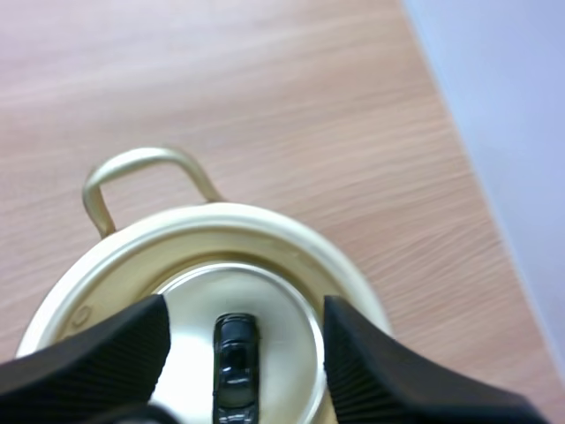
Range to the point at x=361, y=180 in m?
0.243 m

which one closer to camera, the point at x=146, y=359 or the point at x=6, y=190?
The point at x=146, y=359

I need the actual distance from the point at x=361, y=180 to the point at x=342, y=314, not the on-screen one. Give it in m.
0.155 m

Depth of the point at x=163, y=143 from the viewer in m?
0.240 m

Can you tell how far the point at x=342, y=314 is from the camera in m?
0.103 m

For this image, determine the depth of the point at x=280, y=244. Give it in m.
0.164 m

